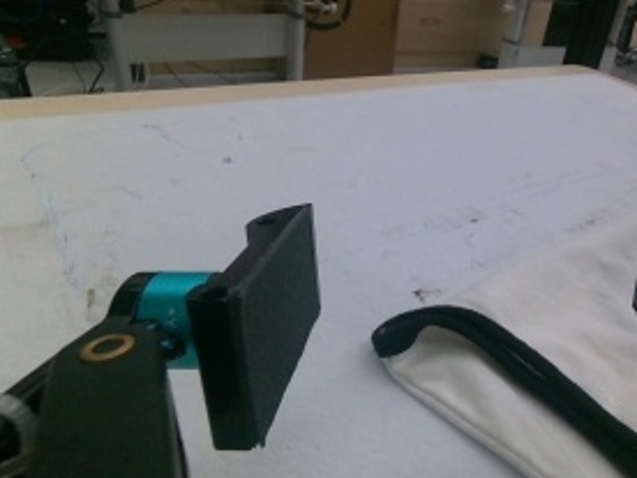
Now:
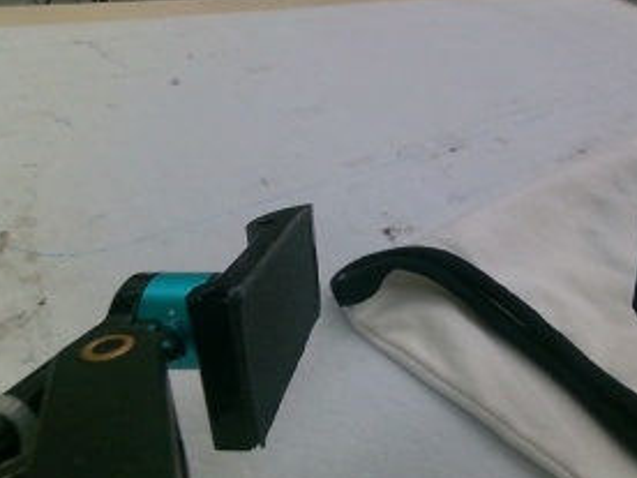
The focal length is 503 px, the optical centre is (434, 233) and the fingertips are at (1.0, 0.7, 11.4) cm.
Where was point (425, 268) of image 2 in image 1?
[454, 324]
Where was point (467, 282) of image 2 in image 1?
[491, 338]
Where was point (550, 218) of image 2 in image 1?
[563, 281]
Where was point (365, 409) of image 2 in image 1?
[404, 449]
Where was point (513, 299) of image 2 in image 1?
[532, 352]
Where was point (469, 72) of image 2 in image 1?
[486, 150]
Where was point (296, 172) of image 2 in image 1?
[335, 239]
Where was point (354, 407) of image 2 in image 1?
[394, 446]
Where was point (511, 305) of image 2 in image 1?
[530, 358]
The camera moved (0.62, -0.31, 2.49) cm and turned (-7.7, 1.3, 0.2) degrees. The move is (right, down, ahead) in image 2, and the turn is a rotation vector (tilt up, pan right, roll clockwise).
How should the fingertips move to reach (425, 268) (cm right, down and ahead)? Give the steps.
Match in image 1: (454, 324)
Lens distortion: small
With the camera's turn undone = (454, 324) rotated by (7.7, -1.3, -0.2) degrees = (443, 255)
Parallax in x = 443 - 425 = 18 px
Pixels from centre = 443 - 434 = 9 px
Depth = (focal length * move right - pixels from centre * move ahead) / parallax = (503 * 0.62 - 9 * 2.49) / 18 = (311.86 - 22.41) / 18 = 289.45 / 18 = 16.1 cm
Right of the camera = (x - centre x) * depth / focal length = (425 - 434) * 16.1 / 503 = -0.3 cm
Down from the camera = (y - centre y) * depth / focal length = (268 - 233) * 16.1 / 503 = 1.1 cm
Offset = (right, down, depth) - fingertips = (-0.3, 1.1, 16.1) - (1.0, 0.7, 11.4) = (-1.3, 0.4, 4.7) cm
Between the fingers? no
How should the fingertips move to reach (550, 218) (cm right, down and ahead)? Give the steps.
Match in image 1: (563, 281)
Lens distortion: small
With the camera's turn undone = (563, 281) rotated by (7.7, -1.3, -0.2) degrees = (550, 213)
Parallax in y = 213 - 218 = -5 px, too small to triangulate
Depth ≈ 22.4 cm
Right of the camera = (x - centre x) * depth / focal length = (550 - 434) * 22.4 / 503 = 5.2 cm
Down from the camera = (y - centre y) * depth / focal length = (218 - 233) * 22.4 / 503 = -0.7 cm
Offset = (right, down, depth) - fingertips = (5.2, -0.7, 22.4) - (1.0, 0.7, 11.4) = (4.2, -1.4, 11.0) cm
Between the fingers? no
